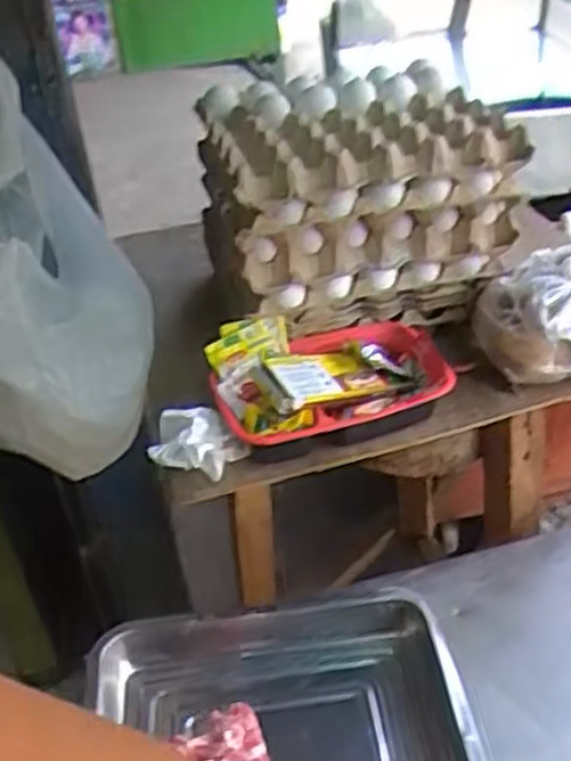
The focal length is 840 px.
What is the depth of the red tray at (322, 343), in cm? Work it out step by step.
Endpoints: (218, 411), (441, 352)
Physical size ≈ 22.2 cm
Apparent size = √((441 - 218)² + (411 - 352)²) = 231 px
Distance = focal length × physical size / apparent size = 840 × 22.2 / 231 = 80.7 cm
